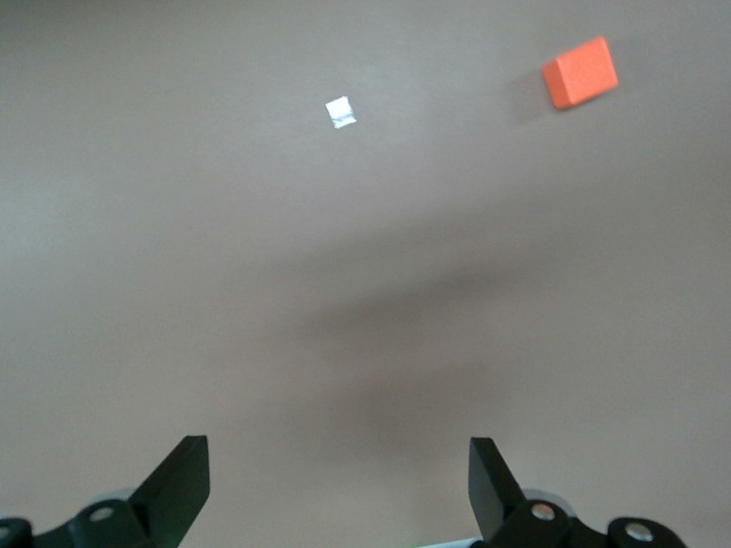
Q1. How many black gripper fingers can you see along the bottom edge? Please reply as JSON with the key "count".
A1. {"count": 2}

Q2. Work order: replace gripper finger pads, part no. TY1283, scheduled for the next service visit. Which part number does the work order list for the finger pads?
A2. TY1283

Q3. How far is the small white scrap at pixel <339, 112> located from the orange cube at pixel <580, 72>? Say it as you would aloud.
A3. Twenty-six centimetres.

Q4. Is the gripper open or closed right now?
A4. It's open

Q5. From the camera, how far is the small white scrap at pixel <339, 112>? Say it as you would aloud.
A5. Fifty-one centimetres.

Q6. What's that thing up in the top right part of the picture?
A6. It is a bright orange block.

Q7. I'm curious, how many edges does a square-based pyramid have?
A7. A square-based pyramid has eight edges.

